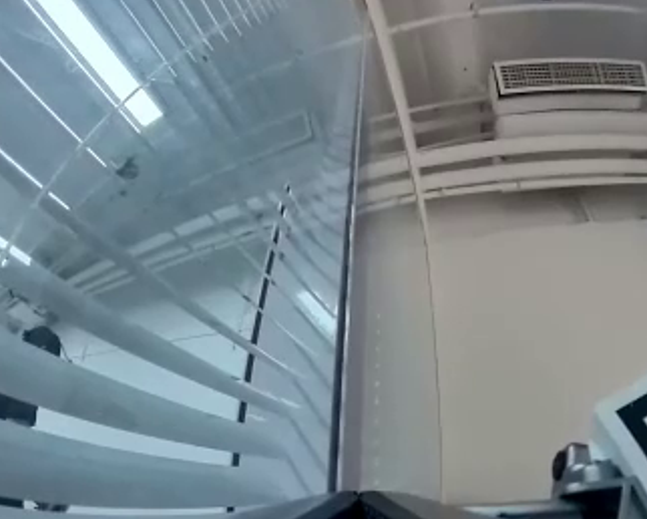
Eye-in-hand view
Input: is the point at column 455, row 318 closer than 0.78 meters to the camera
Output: Nope.
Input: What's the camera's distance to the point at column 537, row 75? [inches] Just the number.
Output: 52.3
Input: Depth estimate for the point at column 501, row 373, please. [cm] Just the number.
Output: 129.3
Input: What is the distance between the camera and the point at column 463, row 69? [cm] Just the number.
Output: 184.5
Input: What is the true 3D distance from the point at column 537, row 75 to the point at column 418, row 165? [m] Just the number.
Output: 0.816
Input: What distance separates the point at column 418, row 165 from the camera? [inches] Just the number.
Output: 66.6
